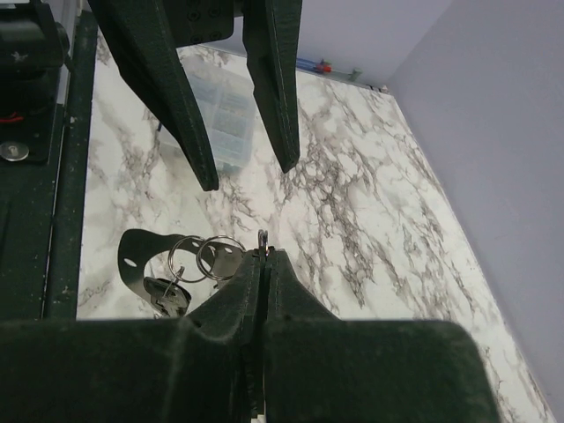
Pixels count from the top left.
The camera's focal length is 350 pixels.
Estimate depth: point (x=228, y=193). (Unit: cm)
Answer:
52.8
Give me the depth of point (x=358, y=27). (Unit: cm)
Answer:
79.6
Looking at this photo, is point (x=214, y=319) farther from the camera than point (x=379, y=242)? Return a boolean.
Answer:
false
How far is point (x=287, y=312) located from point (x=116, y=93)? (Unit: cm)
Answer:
56.8
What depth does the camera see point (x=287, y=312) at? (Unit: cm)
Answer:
8.0
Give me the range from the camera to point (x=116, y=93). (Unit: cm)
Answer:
53.7
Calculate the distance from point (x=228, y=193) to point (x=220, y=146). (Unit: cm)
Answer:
7.2
